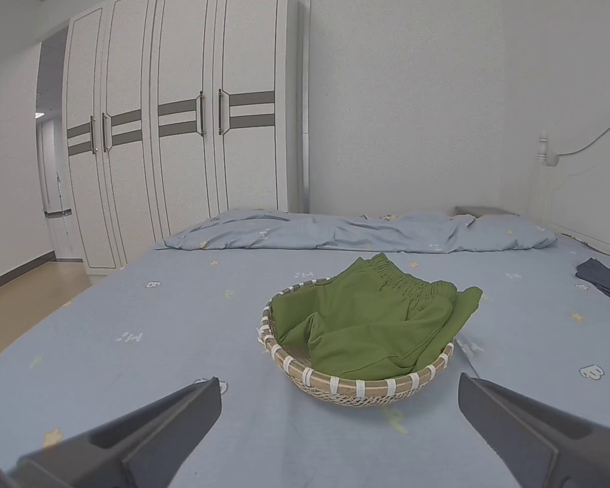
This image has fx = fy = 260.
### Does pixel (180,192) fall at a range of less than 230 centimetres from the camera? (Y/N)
Y

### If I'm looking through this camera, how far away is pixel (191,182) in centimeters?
About 141 centimetres

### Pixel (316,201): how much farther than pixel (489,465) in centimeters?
About 173 centimetres

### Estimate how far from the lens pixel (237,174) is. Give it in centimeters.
About 138 centimetres

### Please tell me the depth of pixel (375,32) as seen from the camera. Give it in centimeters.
About 150 centimetres

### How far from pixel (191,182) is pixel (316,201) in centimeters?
About 88 centimetres

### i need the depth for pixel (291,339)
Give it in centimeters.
About 35 centimetres

